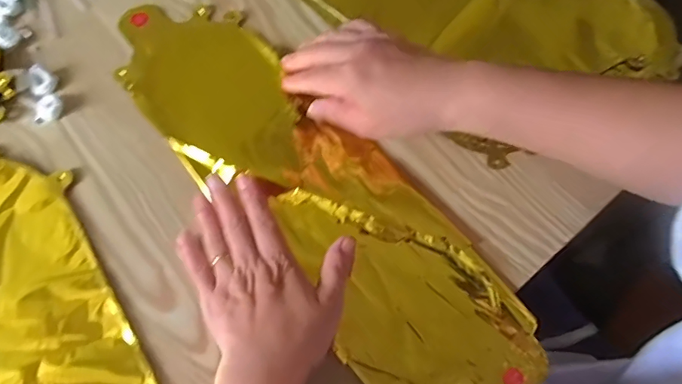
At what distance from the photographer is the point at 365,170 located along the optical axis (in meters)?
0.411

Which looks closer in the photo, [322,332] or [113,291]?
[322,332]

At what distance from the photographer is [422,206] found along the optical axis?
402 mm

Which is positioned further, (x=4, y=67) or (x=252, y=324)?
(x=4, y=67)

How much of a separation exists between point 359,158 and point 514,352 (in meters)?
0.193

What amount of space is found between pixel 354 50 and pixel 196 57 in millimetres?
159

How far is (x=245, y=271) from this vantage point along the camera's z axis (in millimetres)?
351

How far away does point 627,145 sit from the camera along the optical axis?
1.066ft

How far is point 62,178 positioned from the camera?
39.3 centimetres

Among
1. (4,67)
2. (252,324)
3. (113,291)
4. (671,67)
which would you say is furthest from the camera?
(671,67)

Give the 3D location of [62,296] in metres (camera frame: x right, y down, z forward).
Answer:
(-0.212, 0.079, 0.360)

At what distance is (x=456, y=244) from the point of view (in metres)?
0.393

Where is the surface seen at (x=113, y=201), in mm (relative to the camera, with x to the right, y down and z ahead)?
(-187, 8, 394)

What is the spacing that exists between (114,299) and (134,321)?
24mm

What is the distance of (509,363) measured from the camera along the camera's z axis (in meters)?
0.363

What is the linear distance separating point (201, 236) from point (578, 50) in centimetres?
39.0

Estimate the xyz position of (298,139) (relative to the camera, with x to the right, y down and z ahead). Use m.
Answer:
(-0.037, -0.044, 0.413)

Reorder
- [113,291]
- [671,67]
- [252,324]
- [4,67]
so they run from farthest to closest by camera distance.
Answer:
[671,67]
[4,67]
[113,291]
[252,324]

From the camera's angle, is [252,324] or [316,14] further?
[316,14]

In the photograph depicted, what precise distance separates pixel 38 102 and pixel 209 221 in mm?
193

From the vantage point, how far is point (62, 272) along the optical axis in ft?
1.201

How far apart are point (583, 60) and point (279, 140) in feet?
0.994

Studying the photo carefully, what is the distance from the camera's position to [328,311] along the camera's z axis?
33.5 cm
